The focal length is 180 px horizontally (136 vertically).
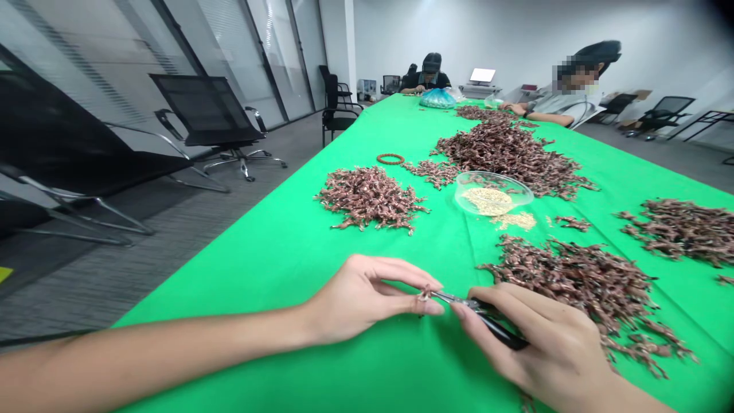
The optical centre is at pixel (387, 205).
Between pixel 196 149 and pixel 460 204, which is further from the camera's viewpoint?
pixel 196 149

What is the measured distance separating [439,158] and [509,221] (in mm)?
344

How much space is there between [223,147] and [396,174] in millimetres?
1783

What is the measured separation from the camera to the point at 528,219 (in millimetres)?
363

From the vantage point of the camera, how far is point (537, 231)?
338 mm

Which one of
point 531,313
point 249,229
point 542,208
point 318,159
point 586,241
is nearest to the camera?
point 531,313

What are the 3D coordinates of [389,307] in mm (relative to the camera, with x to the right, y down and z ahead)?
(2, 118, 158)

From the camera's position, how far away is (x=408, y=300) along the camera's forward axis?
0.171 m

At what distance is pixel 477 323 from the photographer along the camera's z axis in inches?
5.90

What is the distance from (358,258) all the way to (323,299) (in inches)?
2.07

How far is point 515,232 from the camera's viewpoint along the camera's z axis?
1.078 ft

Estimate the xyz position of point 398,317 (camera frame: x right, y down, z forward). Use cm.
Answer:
(1.3, 16.1, 19.6)

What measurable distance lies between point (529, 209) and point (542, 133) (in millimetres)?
965

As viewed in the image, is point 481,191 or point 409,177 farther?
point 409,177

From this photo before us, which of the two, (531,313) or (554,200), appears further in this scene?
(554,200)

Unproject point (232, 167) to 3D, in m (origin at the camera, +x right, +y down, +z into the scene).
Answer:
(-1.449, -0.481, 1.703)

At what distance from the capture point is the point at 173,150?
3.703 ft

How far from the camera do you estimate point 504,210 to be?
356 millimetres

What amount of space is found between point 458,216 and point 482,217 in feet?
0.159

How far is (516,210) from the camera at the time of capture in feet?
1.271

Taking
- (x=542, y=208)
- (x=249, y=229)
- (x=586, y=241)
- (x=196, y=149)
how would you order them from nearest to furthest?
(x=249, y=229)
(x=586, y=241)
(x=542, y=208)
(x=196, y=149)

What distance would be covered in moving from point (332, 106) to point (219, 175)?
1436 mm

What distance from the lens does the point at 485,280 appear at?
248 mm
